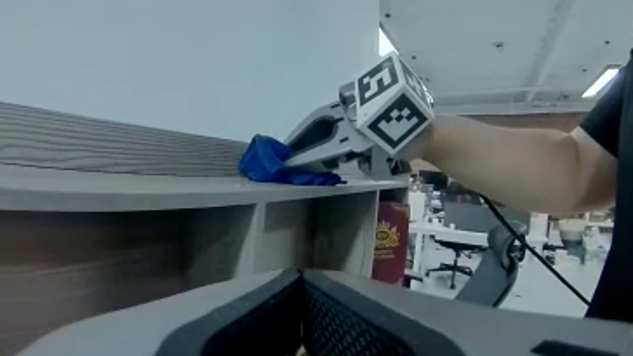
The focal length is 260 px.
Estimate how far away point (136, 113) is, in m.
0.271
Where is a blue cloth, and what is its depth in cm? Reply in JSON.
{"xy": [265, 157], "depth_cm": 33.0}
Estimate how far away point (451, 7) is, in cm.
228.6
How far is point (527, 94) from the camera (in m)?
3.680
